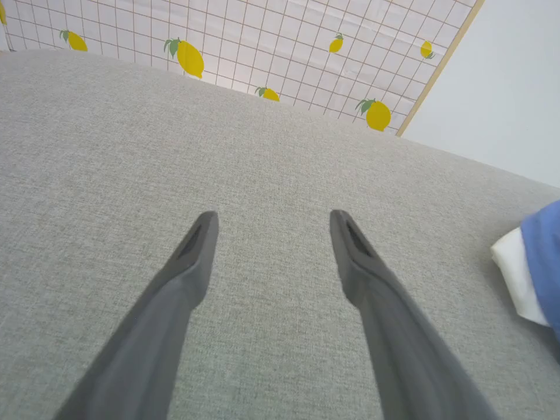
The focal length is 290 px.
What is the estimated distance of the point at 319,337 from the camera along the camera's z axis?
6.09 inches

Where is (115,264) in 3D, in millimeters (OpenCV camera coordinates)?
(-90, 30, 150)

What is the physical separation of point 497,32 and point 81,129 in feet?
3.800

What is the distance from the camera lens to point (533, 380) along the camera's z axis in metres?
0.174

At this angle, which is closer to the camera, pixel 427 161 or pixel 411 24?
pixel 427 161

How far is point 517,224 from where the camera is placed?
0.301 m

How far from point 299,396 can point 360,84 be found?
2.816ft

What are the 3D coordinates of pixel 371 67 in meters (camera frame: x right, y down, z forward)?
(0.256, -0.401, 0.793)

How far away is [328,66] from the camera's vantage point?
2.610 ft

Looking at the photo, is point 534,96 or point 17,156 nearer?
point 17,156

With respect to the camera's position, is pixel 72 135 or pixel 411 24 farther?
pixel 411 24

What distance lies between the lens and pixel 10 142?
189 millimetres

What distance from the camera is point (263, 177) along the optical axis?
23.1 centimetres

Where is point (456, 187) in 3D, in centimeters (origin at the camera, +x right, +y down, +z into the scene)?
(19.4, -2.5, 32.1)

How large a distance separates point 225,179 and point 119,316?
0.119 m

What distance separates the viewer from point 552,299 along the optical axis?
7.60 inches

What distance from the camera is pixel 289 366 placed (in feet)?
0.462

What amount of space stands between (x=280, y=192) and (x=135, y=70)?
264 millimetres

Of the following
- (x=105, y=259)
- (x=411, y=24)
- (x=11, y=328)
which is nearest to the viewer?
(x=11, y=328)

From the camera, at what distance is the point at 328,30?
73.5cm

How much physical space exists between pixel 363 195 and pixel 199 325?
0.175 m

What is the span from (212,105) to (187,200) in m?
0.158

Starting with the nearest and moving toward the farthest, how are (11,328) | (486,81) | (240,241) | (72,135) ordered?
1. (11,328)
2. (240,241)
3. (72,135)
4. (486,81)
